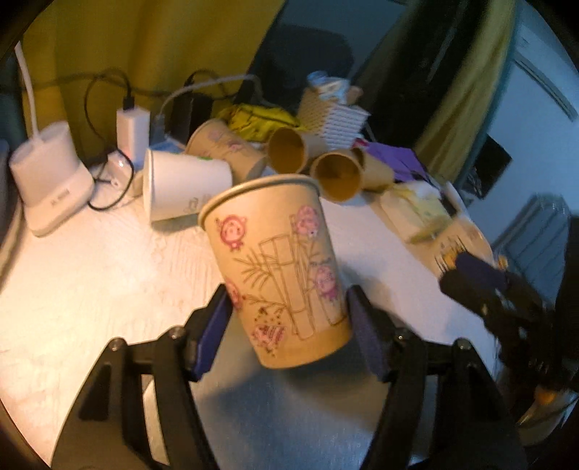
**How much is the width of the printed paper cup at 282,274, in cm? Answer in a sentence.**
Edge to edge, the printed paper cup at 282,274 spans 5.5 cm.

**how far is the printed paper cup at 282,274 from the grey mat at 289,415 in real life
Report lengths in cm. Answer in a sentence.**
From the grey mat at 289,415 to the printed paper cup at 282,274 it is 11.6 cm.

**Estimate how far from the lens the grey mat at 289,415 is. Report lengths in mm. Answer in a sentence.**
Seen from the camera, the grey mat at 289,415 lies at a depth of 119 mm.

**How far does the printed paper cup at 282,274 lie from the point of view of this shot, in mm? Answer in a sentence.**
In camera coordinates, the printed paper cup at 282,274 has a depth of 92 mm.

